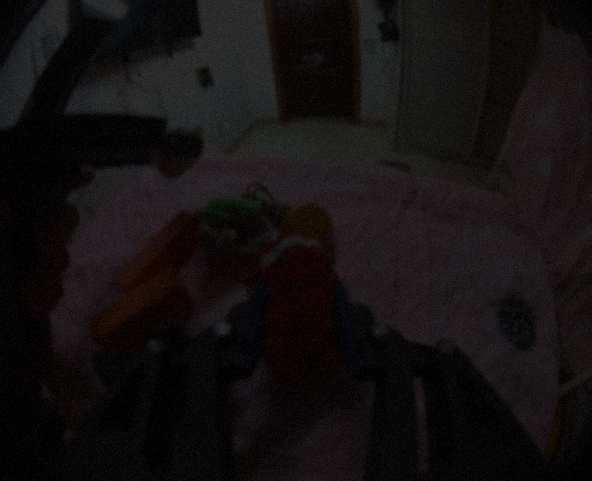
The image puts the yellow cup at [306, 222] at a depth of 16.4 cm.
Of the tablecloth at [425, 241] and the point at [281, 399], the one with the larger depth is the tablecloth at [425, 241].
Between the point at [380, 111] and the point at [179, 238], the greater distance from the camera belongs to the point at [380, 111].
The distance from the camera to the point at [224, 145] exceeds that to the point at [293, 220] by 169.9 cm.
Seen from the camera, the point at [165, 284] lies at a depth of 13.5 cm.
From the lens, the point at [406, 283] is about 14.9 cm away.
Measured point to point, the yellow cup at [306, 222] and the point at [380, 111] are 246.7 cm apart.
